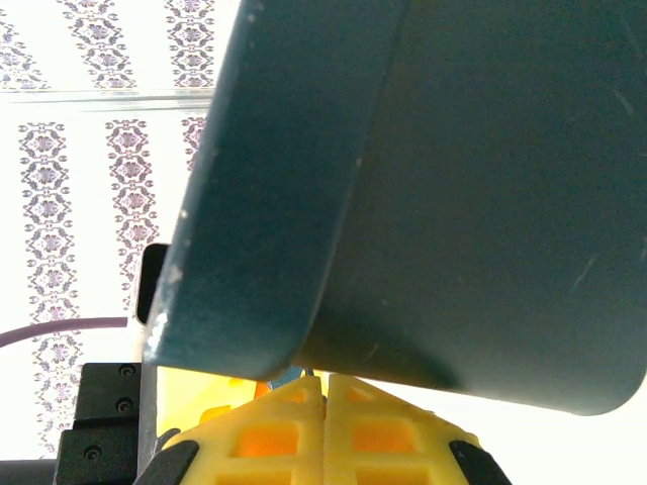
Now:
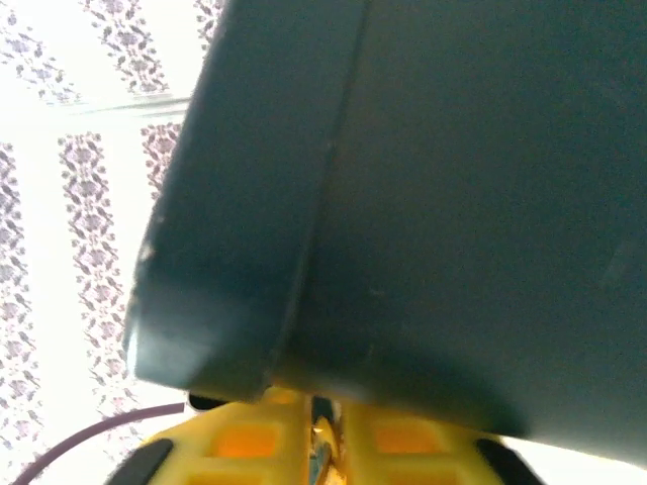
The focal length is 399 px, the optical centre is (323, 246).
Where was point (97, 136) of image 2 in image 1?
[60, 126]
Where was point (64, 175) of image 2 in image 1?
[23, 162]
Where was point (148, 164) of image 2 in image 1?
[110, 156]
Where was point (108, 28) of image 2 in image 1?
[80, 20]
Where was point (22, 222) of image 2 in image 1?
out of view
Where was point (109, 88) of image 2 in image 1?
[76, 79]
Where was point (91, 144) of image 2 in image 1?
[53, 134]
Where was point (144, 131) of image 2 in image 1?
[108, 125]
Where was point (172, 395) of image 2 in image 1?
hidden
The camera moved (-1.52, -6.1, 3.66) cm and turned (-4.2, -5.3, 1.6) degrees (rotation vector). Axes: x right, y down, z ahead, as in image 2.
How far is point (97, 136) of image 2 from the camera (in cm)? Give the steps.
Same point in image 1: (60, 126)
Lens distortion: small
Corrected for the turn = (60, 126) rotated by (4.2, 5.3, -1.6) degrees = (101, 108)
Shift in y = 108 − 136 = -28 px
Pixels from centre = 108 − 246 = -138 px
Depth = (focal length × move down − pixels from centre × move ahead) ÷ shift = (399 × (-6.1) − (-138) × 3.66) ÷ (-28) = (-2433.9 − (-505.08)) ÷ (-28) = -1928.82 ÷ (-28) = 68.9 cm
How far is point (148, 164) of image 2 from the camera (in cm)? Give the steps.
Same point in image 1: (110, 156)
Lens distortion: small
Corrected for the turn = (110, 156) rotated by (4.2, 5.3, -1.6) degrees = (149, 135)
Shift in y = 135 − 164 = -29 px
Pixels from centre = 135 − 246 = -111 px
Depth = (focal length × move down − pixels from centre × move ahead) ÷ shift = (399 × (-6.1) − (-111) × 3.66) ÷ (-29) = (-2433.9 − (-406.26)) ÷ (-29) = -2027.64 ÷ (-29) = 69.9 cm
